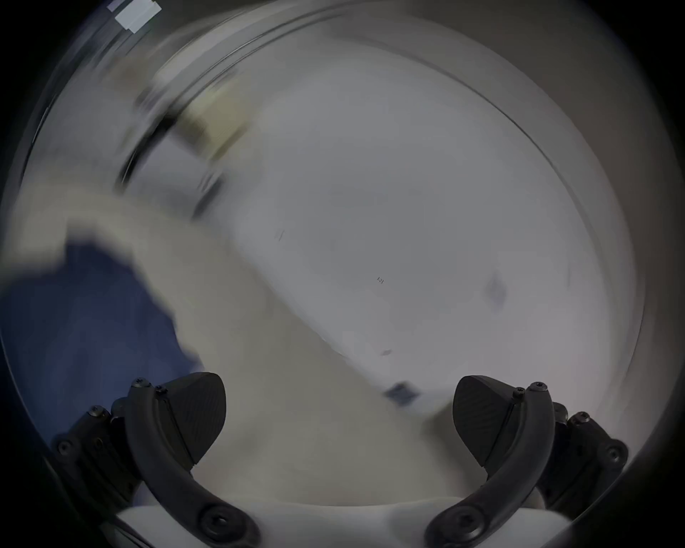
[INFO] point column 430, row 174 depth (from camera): 4 ft
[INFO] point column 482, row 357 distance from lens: 4 ft
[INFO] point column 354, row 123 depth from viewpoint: 4 ft
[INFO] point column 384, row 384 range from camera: 4 ft
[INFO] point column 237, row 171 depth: 4 ft
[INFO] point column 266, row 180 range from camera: 4 ft
